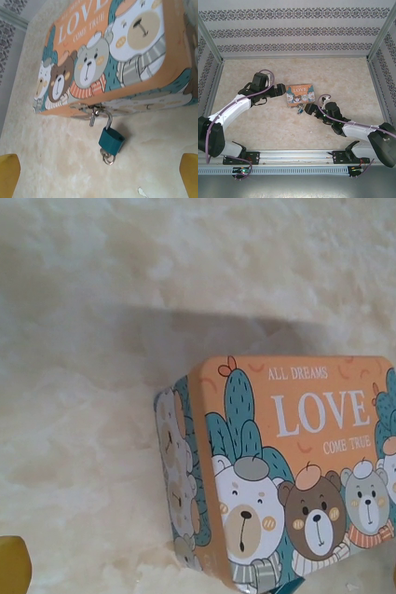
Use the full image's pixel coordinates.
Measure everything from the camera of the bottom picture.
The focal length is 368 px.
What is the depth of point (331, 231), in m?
0.389
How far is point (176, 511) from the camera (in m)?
0.238
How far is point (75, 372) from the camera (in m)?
0.234
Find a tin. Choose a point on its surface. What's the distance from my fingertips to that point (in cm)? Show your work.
Where the fingertips would meet: at (212, 558), depth ≈ 9.4 cm
Tin: at (299, 468), depth ≈ 21.7 cm
Ahead = object depth − fingertip depth = 21.7 − 9.4 = 12.3 cm
Right of the fingertips ≈ 5.3 cm
Down from the fingertips ≈ -0.8 cm
Straight-line distance = √(ahead² + right² + down²) = √(12.3² + 5.3² + (-0.8)²) = 13.4 cm
